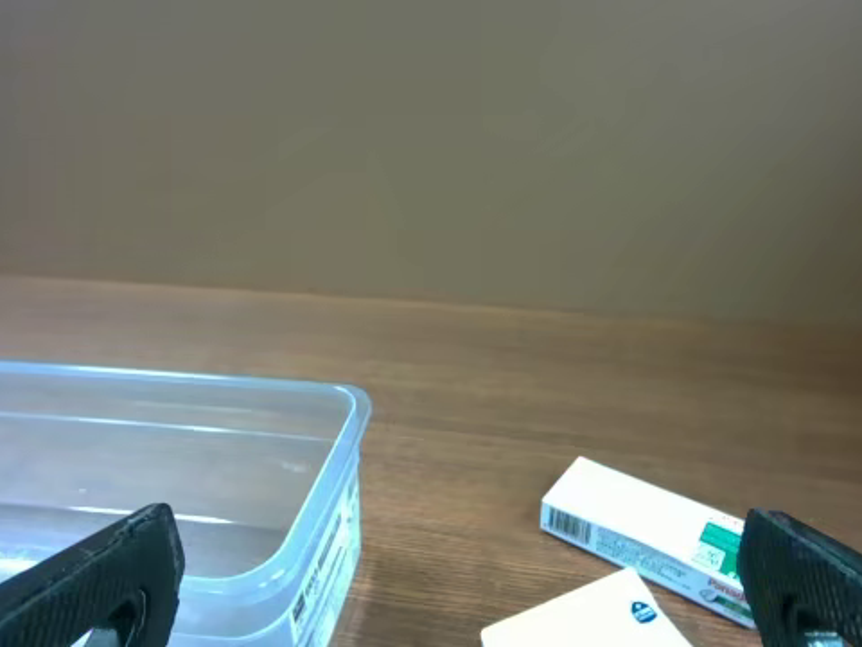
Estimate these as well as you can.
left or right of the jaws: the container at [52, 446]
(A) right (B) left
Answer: B
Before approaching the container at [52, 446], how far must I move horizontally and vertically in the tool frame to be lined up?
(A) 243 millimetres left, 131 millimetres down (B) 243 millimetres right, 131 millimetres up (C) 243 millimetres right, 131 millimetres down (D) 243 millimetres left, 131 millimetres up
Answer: A
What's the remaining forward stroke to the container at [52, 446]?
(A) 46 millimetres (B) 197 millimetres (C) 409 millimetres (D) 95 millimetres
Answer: B
